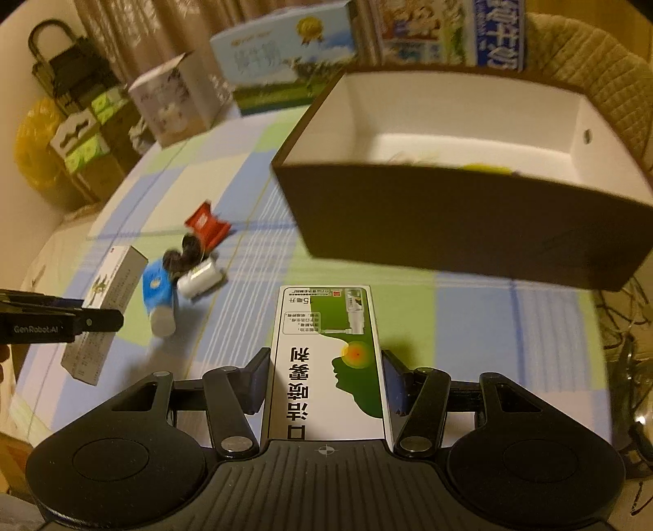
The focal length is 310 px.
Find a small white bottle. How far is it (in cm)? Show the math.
Location: (202, 280)
Opposite edges: (192, 269), (208, 291)
Span in the image = sqrt((208 - 192)^2 + (291 - 269)^2) = 27 px
True span ≈ 2.9 cm
Distance from the camera = focal length * true span / span in the image = 310 * 2.9 / 27 = 33.3 cm
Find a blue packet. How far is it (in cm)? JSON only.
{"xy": [157, 286], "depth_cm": 33.6}
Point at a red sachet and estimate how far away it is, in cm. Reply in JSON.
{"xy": [206, 223], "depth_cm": 36.0}
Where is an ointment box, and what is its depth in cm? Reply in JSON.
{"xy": [118, 284], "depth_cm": 22.2}
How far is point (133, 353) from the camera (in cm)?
29.7
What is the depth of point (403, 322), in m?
0.25
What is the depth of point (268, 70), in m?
0.48
